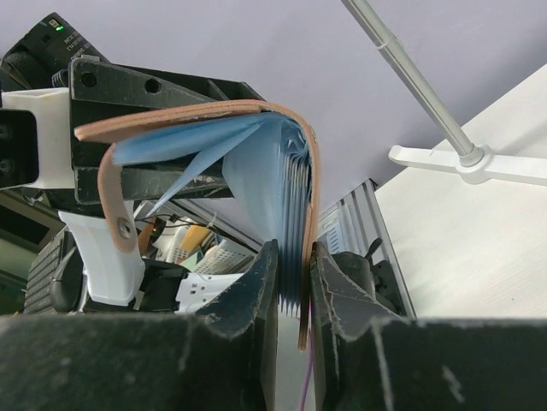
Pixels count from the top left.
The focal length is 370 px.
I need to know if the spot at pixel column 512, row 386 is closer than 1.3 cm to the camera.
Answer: no
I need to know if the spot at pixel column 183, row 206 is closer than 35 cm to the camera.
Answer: no
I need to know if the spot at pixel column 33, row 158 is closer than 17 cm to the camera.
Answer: no
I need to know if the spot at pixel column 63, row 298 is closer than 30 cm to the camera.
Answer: no
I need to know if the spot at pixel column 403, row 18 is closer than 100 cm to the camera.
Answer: yes
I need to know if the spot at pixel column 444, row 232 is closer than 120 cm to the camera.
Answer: yes
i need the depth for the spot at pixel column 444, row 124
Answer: ~49.4 cm
